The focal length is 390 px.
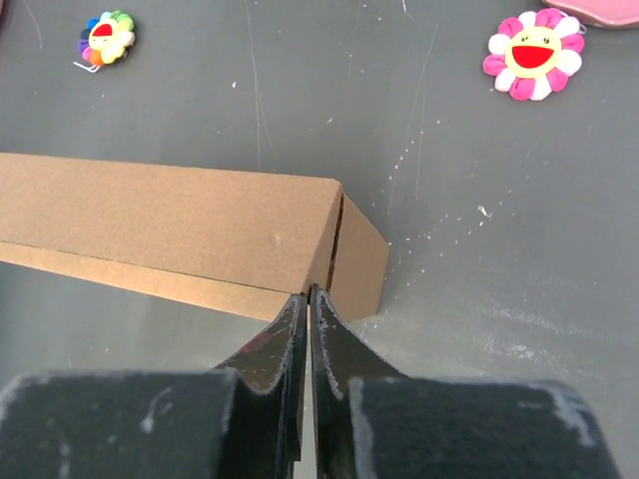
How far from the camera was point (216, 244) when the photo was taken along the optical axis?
17.3 centimetres

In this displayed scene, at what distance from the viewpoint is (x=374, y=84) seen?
1.181ft

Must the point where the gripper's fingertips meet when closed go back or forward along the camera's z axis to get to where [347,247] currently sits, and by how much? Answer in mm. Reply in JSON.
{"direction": "forward", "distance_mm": 57}

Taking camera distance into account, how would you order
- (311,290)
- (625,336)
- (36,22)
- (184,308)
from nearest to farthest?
(311,290) → (625,336) → (184,308) → (36,22)

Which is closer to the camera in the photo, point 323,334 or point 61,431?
point 61,431

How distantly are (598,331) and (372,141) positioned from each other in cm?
23.6

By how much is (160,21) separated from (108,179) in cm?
31.7

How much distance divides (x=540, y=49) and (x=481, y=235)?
0.503ft

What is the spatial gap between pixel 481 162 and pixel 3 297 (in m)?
0.543

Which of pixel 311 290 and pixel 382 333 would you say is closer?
pixel 311 290

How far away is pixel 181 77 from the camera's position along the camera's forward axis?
1.377 ft

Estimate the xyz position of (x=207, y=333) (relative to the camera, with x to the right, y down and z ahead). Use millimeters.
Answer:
(-109, 89, 381)

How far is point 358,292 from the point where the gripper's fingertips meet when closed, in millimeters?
111

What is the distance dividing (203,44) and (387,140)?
231mm

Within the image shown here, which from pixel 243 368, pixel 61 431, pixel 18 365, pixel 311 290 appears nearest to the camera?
pixel 61 431

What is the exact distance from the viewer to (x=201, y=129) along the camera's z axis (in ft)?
1.332

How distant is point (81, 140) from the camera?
44.9cm

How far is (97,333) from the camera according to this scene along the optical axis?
41.6 cm

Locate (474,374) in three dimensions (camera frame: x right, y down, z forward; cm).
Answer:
(12.5, 10.6, 31.3)

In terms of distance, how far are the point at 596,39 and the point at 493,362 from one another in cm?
27.4

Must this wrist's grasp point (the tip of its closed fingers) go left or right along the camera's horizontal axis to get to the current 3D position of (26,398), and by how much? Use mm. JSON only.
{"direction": "left", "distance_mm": 21}

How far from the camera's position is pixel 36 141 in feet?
1.536

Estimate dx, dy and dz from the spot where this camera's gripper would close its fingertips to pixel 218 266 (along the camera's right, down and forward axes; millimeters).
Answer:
(-40, -10, 18)

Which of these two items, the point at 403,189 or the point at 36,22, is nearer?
the point at 403,189

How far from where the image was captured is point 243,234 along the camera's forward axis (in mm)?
172

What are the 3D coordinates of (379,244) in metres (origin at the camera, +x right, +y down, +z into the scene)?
(0.046, 0.002, 0.296)

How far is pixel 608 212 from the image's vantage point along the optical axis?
29.9 centimetres
